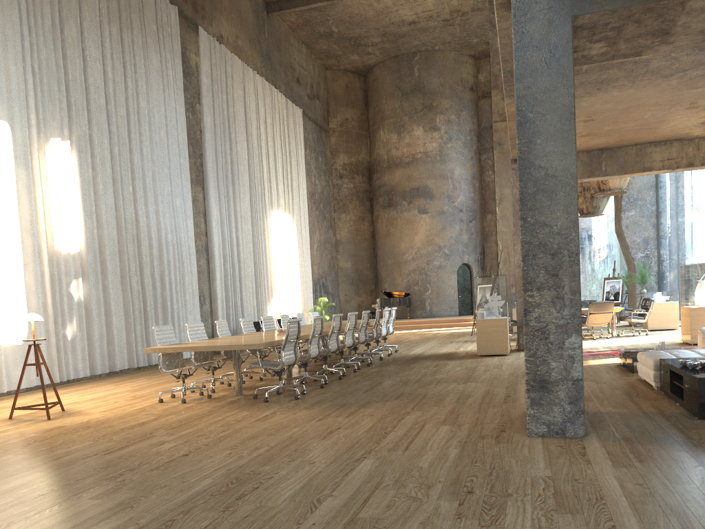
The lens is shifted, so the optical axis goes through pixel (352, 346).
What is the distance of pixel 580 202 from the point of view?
2025 cm

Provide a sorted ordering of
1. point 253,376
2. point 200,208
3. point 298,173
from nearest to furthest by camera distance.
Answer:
point 253,376, point 200,208, point 298,173

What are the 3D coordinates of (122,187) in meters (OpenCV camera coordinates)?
(-4.81, -3.32, 12.66)

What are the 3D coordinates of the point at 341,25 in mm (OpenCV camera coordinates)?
(-425, -12024, 22660)

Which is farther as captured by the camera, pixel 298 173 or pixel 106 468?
pixel 298 173

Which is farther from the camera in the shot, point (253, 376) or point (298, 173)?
point (298, 173)

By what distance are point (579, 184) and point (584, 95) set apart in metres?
12.5

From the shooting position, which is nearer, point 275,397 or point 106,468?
point 106,468

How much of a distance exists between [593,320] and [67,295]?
11159 millimetres

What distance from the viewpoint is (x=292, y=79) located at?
74.9 feet

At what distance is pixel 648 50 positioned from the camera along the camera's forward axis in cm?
537

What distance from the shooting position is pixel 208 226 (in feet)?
53.3

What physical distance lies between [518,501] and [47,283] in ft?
31.6

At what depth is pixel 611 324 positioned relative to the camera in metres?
14.5

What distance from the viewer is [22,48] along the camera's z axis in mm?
10262

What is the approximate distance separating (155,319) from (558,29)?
11.0m

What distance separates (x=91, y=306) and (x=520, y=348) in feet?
27.9

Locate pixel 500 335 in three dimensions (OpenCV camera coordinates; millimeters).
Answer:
(2825, -202, 11573)

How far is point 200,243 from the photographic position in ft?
52.3

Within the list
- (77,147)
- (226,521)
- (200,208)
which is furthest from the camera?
(200,208)

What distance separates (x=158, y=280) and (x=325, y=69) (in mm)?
17232

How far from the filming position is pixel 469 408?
6369mm

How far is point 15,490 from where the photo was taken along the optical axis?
4.28 m
